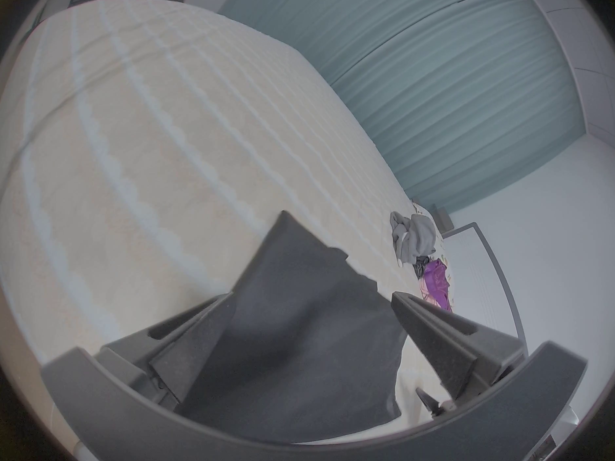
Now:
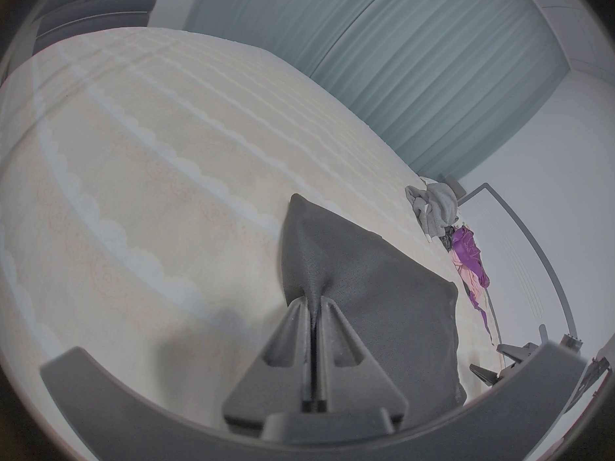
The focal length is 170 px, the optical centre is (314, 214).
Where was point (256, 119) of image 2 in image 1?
[269, 132]
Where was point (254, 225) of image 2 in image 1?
[250, 227]
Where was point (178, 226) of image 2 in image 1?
[196, 218]
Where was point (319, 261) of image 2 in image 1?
[291, 263]
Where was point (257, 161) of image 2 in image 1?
[262, 173]
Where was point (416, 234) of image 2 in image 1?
[387, 257]
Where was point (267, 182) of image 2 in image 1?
[267, 193]
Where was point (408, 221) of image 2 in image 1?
[383, 244]
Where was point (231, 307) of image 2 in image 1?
[224, 282]
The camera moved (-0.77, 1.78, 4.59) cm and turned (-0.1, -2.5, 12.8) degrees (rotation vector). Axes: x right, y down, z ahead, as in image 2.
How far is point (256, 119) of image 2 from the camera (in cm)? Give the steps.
Match in image 1: (269, 132)
Lens distortion: too large to triangulate
Depth by eye ≈ 21.7 cm
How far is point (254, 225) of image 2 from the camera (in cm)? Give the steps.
Match in image 1: (250, 227)
Lens distortion: small
With the camera's turn undone = (250, 227) rotated by (0.1, 2.5, -12.8) degrees = (263, 239)
Disparity in y = 239 - 225 = 14 px
Pixels from centre = 239 - 214 = 25 px
Depth = (focal length · move down - pixels from centre · move ahead) / disparity = (170 · 1.78 - 25 · 4.59) / 14 = (302.6 - 114.75) / 14 = 187.85 / 14 = 13.4 cm
